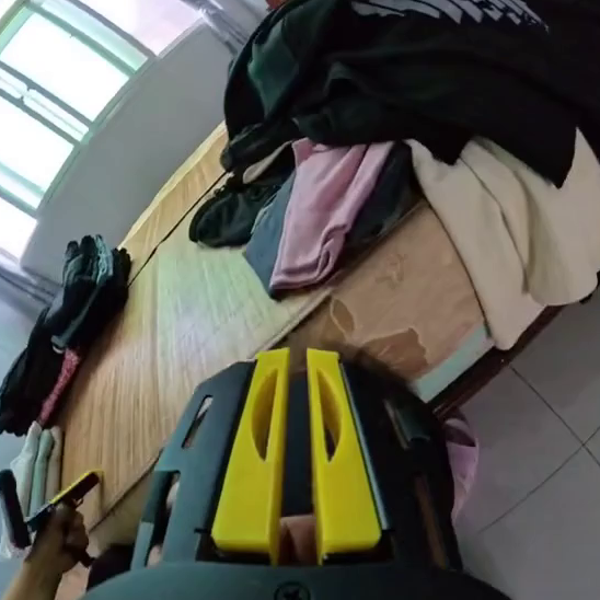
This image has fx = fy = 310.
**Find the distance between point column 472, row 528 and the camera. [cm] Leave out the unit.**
53.4

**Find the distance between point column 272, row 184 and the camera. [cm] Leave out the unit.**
63.1

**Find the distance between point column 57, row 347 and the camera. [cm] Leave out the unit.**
97.5

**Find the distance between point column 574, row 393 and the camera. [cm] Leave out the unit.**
57.0

